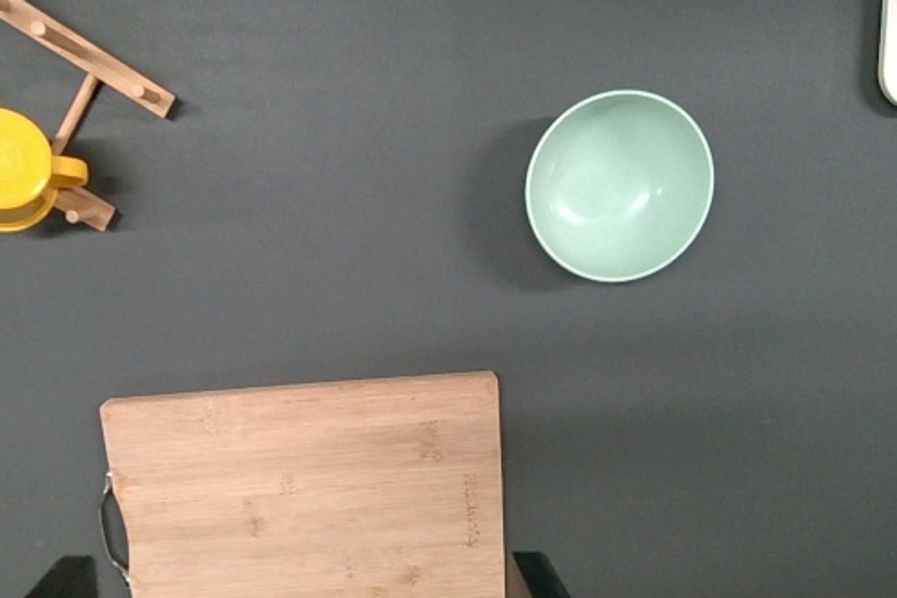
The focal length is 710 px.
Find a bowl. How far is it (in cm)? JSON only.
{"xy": [621, 169], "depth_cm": 54.0}
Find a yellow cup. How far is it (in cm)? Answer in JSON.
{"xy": [4, 179], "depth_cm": 45.4}
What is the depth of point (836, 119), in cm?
54.1
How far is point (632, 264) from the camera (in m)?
0.528
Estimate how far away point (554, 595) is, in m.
0.128
